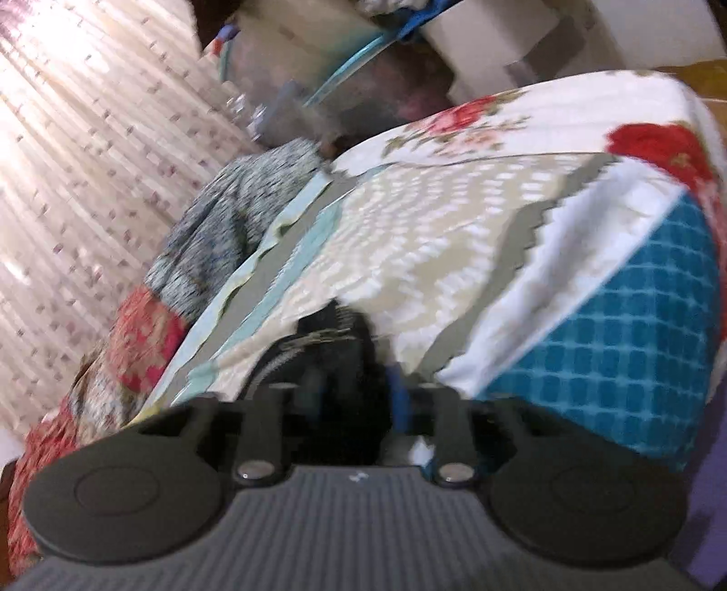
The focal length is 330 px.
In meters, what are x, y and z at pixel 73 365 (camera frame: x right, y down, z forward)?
(-1.249, 0.327, 1.096)

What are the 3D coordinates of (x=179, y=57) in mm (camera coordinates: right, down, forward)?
(-728, -969, 1017)

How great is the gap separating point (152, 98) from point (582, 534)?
1.542 m

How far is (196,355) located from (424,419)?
53.4 centimetres

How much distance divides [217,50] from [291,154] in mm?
770

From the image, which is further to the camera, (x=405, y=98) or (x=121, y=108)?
(x=121, y=108)

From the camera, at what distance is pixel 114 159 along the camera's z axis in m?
1.028

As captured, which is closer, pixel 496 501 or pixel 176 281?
pixel 496 501

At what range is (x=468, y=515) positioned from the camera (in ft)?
0.142

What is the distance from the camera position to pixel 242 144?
1.221 m

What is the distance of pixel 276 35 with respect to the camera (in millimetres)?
542

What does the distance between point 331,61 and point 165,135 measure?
0.905 meters

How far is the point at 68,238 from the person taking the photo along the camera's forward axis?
3.310 ft

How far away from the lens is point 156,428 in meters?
0.067

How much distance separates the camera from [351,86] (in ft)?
1.902

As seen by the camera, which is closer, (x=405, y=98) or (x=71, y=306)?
(x=405, y=98)

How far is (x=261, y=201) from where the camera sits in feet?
2.284
